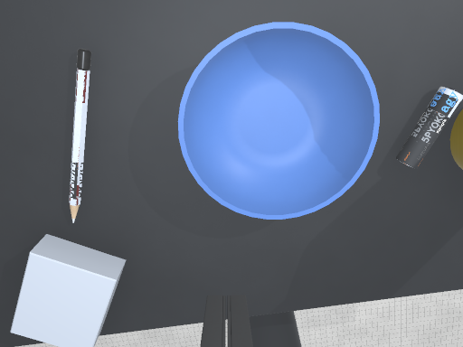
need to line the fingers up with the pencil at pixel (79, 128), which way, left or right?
left
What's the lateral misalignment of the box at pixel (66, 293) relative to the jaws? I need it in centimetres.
left: 10.9 cm
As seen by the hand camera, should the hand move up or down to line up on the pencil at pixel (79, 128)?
up
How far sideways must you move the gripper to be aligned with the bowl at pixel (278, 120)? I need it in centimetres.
right: 3.3 cm
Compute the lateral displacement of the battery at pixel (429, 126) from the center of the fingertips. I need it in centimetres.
right: 12.3 cm
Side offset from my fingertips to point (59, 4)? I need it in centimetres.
left: 9.5 cm
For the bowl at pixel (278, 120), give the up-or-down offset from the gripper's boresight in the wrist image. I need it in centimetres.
up: 5.0 cm
